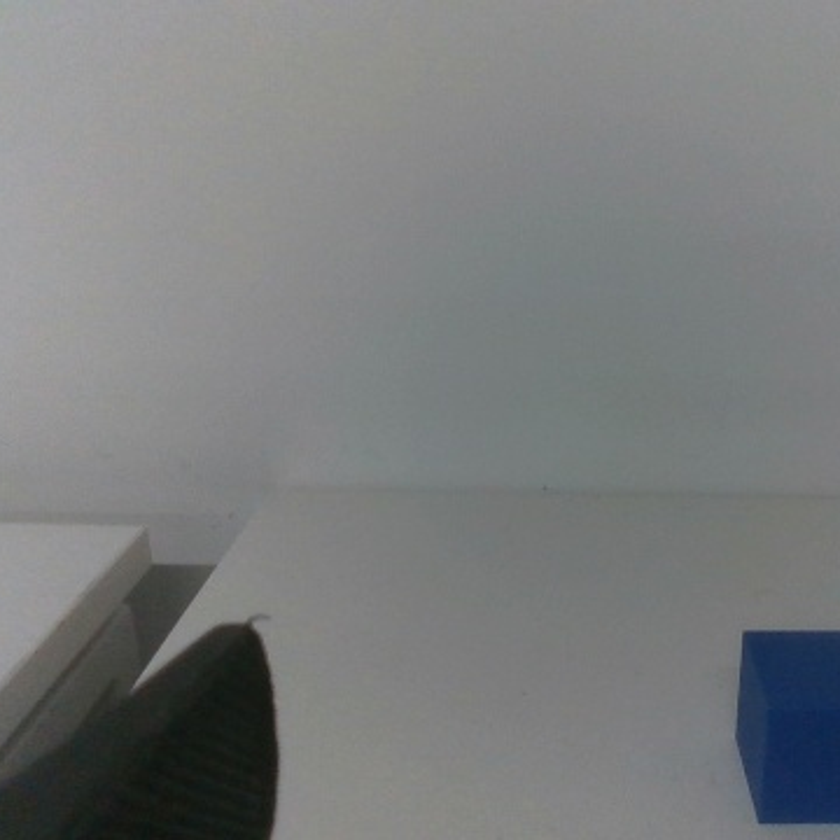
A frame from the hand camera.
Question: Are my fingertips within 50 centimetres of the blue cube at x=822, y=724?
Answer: Yes.

